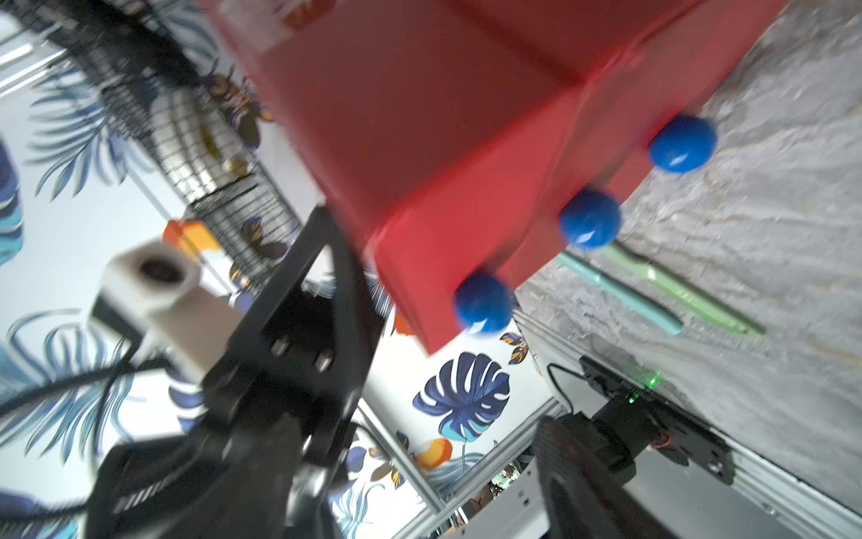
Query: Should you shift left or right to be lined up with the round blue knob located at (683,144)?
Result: Right.
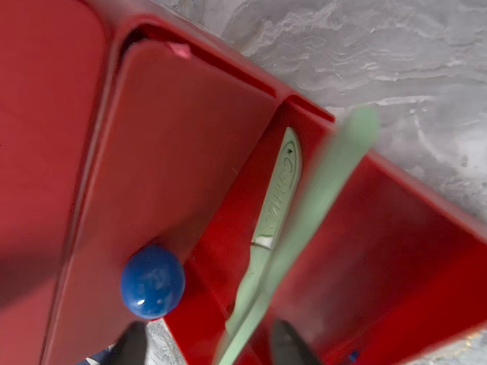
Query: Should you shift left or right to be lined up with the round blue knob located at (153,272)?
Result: Left.
